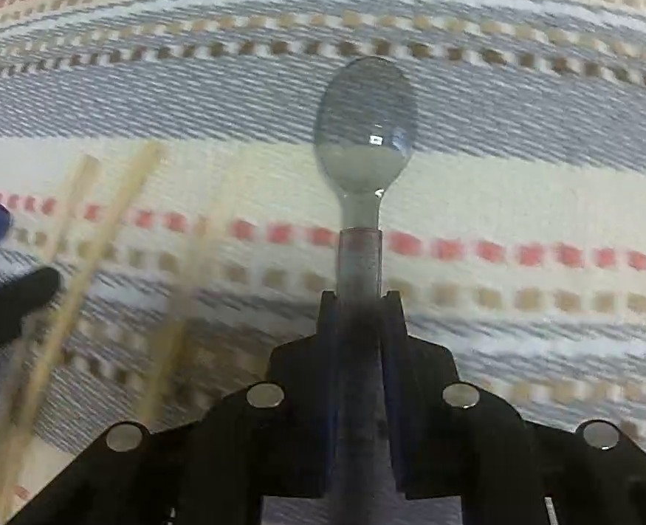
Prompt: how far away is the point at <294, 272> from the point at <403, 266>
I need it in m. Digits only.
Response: 0.034

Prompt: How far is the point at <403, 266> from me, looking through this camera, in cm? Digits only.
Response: 13.7

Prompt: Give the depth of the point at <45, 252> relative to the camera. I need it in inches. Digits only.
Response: 6.4

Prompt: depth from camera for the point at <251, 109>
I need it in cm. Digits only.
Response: 15.5

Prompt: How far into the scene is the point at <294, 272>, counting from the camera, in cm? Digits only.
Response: 14.2

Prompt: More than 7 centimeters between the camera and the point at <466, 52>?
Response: Yes.

